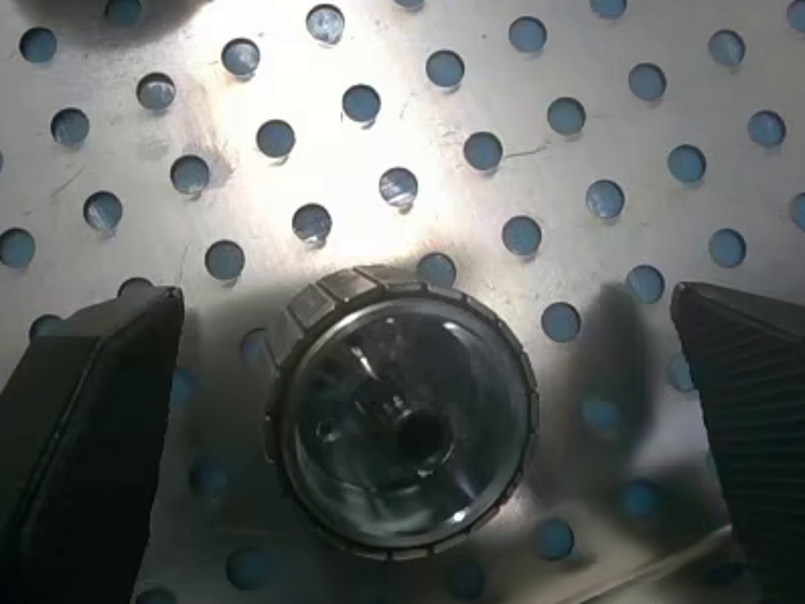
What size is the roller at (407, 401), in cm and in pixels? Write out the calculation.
Actual span ~ 3.2 cm
Endpoints: (358, 547), (446, 290)
Apparent span = sqrt((446 - 358)**2 + (547 - 290)**2) = 272 px
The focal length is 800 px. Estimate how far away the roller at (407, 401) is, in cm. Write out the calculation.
Depth = focal length * actual span / apparent span = 800 * 3.2 / 272 = 9.4 cm
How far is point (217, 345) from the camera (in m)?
0.12
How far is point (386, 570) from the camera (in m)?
0.12
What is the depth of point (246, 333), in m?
0.12
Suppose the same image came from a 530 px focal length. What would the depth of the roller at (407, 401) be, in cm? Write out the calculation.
Depth = focal length * actual span / apparent span = 530 * 3.2 / 272 = 6.2 cm
